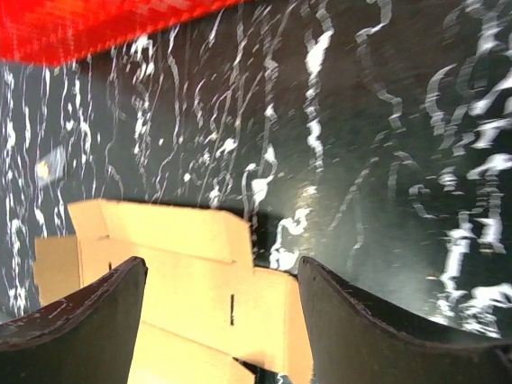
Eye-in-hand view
The cardboard @ [208, 297], when compared with the red basket @ [46, 32] in the photo, sits on the right.
The vertical direction in the picture that takes the cardboard @ [208, 297] to the red basket @ [46, 32] is up.
